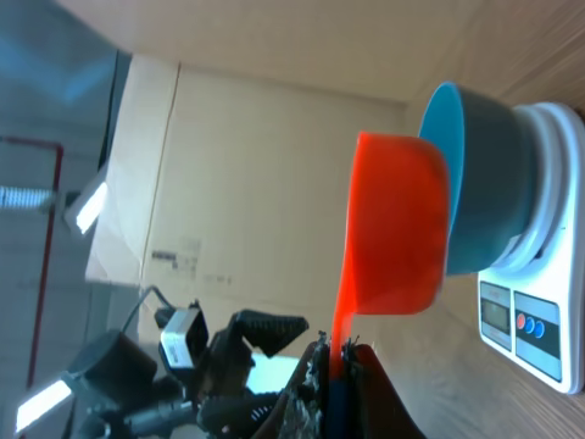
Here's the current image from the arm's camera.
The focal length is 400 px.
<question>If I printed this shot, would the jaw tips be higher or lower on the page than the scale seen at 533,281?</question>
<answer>lower</answer>
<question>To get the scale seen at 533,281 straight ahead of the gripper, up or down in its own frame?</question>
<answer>down</answer>
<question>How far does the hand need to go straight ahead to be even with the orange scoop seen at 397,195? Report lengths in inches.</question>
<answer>0.6 in</answer>
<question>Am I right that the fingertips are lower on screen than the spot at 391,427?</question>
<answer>no</answer>
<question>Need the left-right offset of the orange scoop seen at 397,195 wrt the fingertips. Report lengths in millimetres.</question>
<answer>11 mm to the right</answer>
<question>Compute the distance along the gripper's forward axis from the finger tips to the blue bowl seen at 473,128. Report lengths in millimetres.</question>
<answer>198 mm</answer>
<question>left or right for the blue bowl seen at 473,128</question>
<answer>right</answer>
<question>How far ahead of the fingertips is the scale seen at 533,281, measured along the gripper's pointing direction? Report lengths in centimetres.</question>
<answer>19.0 cm</answer>
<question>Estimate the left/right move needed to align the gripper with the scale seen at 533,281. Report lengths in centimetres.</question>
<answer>14.2 cm to the right</answer>
